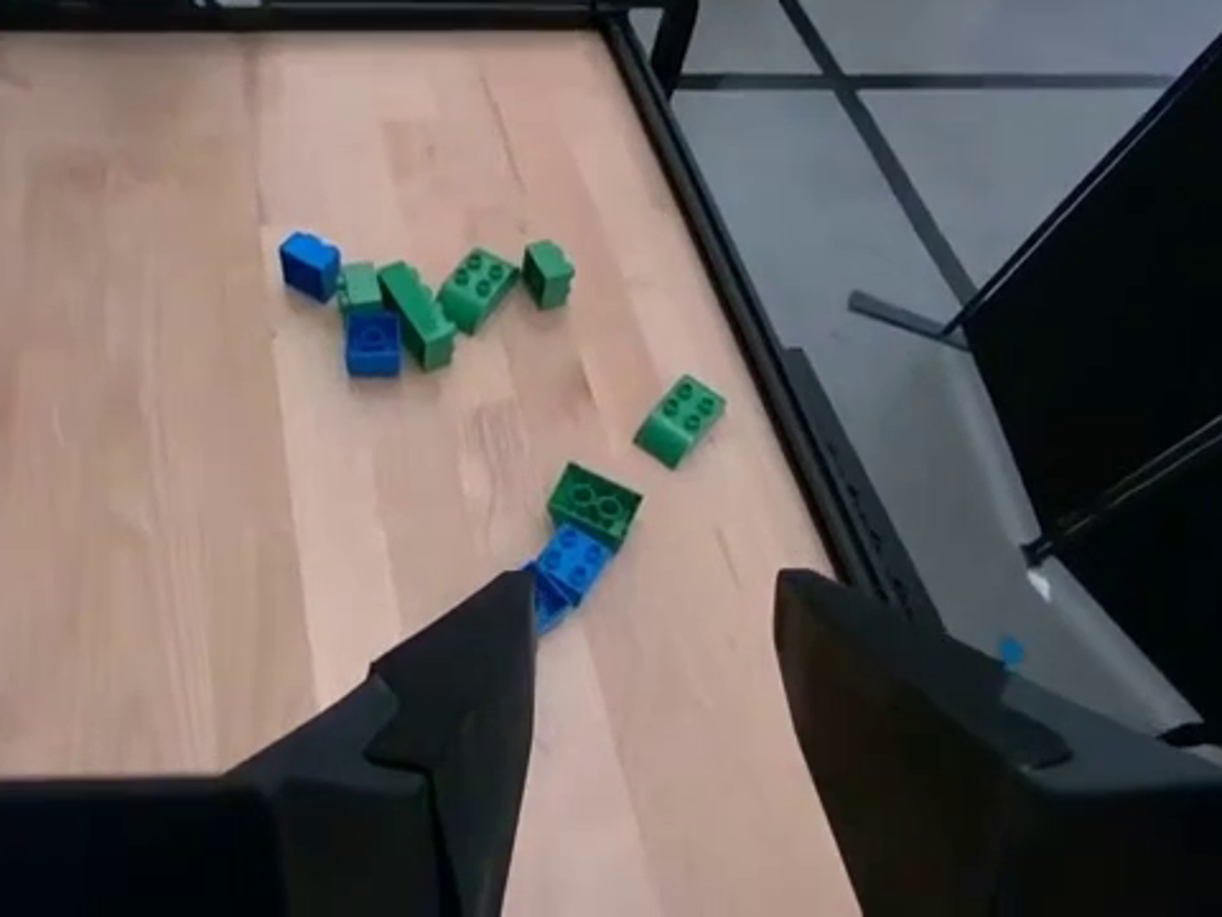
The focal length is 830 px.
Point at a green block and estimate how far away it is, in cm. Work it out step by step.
Pixel: (686, 411)
Edge pixels: (653, 454), (705, 388)
Span in pixels = √((705 − 653)² + (454 − 388)²) = 84 px
Actual span ≈ 5.5 cm
Distance = focal length × actual span ÷ span in pixels = 830 × 5.5 ÷ 84 = 54.3 cm
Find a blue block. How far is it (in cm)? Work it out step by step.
Pixel: (311, 255)
Edge pixels: (280, 250), (336, 279)
Span in pixels = √((336 − 280)² + (279 − 250)²) = 63 px
Actual span ≈ 3.7 cm
Distance = focal length × actual span ÷ span in pixels = 830 × 3.7 ÷ 63 = 48.7 cm
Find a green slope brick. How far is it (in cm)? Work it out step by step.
Pixel: (551, 271)
Edge pixels: (536, 242), (560, 303)
Span in pixels = √((560 − 536)² + (303 − 242)²) = 66 px
Actual span ≈ 4.2 cm
Distance = focal length × actual span ÷ span in pixels = 830 × 4.2 ÷ 66 = 52.8 cm
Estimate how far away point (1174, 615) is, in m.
1.371
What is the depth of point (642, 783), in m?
0.416
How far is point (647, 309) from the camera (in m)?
0.573
